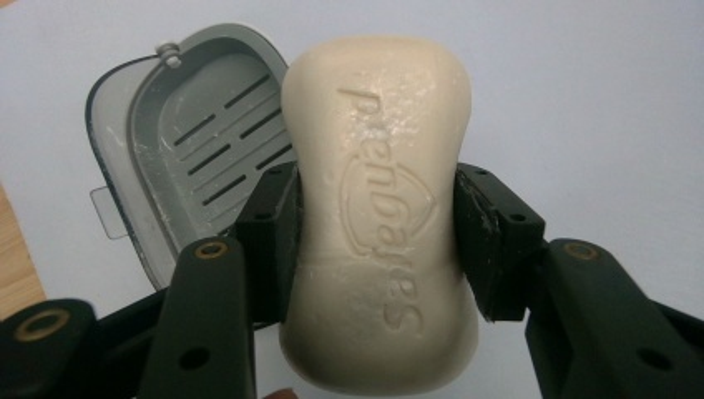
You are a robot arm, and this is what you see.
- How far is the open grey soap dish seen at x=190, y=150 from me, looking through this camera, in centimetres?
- 17 cm
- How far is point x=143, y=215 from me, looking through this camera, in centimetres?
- 14 cm
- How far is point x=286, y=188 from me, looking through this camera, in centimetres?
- 9 cm
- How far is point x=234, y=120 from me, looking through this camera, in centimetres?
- 16 cm
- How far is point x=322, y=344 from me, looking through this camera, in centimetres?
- 9 cm
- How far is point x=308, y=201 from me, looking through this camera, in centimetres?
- 9 cm
